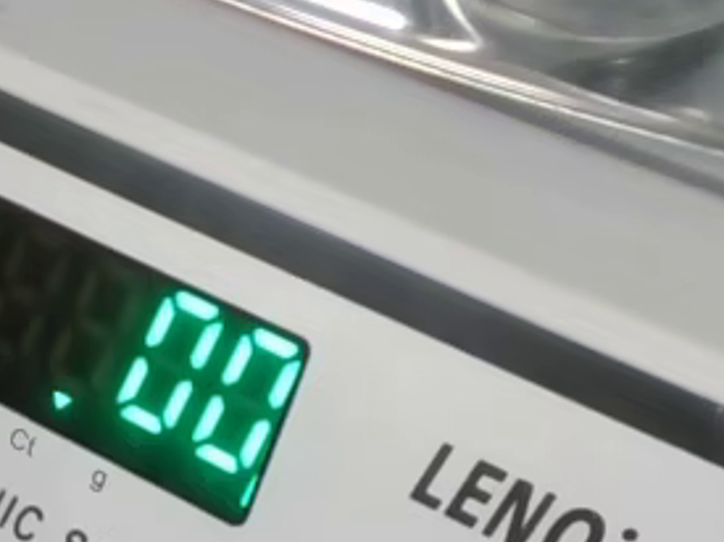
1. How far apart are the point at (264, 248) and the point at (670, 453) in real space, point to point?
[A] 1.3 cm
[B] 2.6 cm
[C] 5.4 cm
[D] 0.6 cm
C
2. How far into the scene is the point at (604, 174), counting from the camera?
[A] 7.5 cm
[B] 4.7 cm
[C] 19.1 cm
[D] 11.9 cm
C
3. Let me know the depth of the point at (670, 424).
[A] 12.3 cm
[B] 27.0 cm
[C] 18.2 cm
C
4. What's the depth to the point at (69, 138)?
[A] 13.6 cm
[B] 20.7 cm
B
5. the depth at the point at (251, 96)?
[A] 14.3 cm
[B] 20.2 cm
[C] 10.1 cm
B
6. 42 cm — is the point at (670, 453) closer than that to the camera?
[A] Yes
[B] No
A
